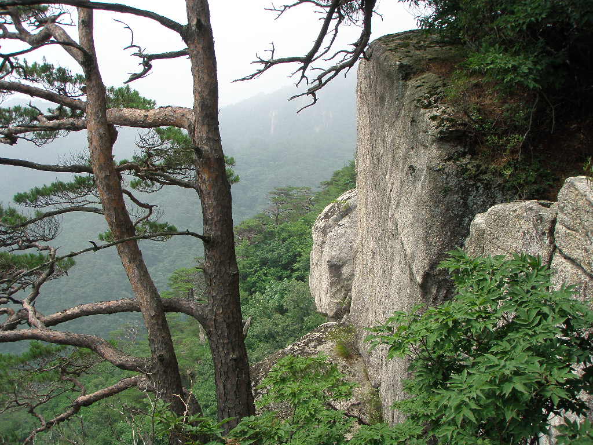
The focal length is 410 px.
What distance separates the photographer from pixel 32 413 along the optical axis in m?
5.57

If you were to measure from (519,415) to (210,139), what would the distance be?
148 inches

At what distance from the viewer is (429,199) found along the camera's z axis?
452 centimetres

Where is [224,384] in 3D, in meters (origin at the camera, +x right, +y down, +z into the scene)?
(-0.79, 1.78, 4.48)

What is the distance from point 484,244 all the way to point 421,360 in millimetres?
1756

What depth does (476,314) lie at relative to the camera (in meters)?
2.10

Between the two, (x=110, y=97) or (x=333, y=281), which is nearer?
(x=110, y=97)

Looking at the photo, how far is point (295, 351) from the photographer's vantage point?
8148 millimetres

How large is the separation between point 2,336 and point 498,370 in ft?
17.8

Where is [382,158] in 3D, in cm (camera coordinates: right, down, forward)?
(133, -99, 632)

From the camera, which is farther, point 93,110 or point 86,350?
point 86,350

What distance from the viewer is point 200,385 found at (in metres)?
15.2

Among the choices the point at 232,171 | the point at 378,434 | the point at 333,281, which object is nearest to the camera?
the point at 378,434

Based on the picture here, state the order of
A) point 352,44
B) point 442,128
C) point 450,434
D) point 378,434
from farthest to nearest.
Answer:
point 352,44
point 442,128
point 378,434
point 450,434

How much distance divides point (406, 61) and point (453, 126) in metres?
1.59

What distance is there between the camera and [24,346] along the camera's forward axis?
33656 mm

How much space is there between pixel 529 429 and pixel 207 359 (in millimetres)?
16713

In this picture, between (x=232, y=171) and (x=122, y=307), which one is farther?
(x=232, y=171)

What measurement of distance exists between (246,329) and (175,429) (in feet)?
6.61

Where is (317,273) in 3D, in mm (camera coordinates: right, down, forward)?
(629, 1569, 12477)

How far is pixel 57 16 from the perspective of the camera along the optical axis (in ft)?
17.2

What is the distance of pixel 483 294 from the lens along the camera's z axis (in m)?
2.17

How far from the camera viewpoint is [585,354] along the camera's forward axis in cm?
182
